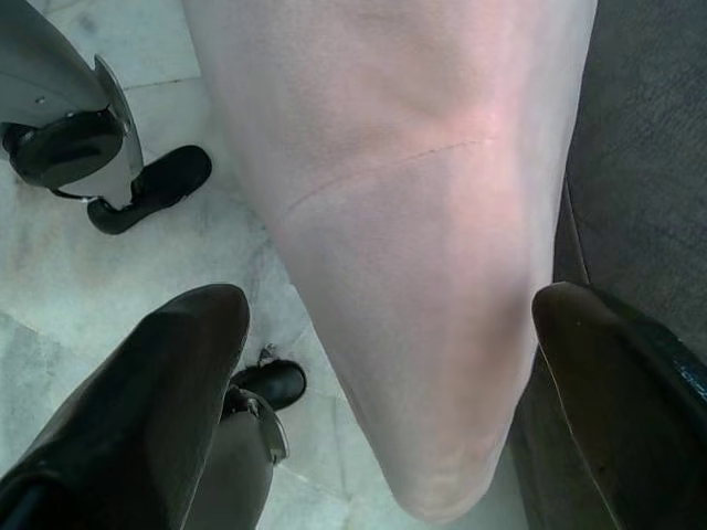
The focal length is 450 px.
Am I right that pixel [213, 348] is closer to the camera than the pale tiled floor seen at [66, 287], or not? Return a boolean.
true
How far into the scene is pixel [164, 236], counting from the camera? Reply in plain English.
About 65.8 cm.
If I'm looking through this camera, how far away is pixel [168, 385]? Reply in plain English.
Close to 6.5 cm.
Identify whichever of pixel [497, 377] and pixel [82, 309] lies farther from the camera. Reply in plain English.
Pixel [82, 309] is more distant.
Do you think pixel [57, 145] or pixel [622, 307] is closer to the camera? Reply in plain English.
Pixel [622, 307] is the nearer one.
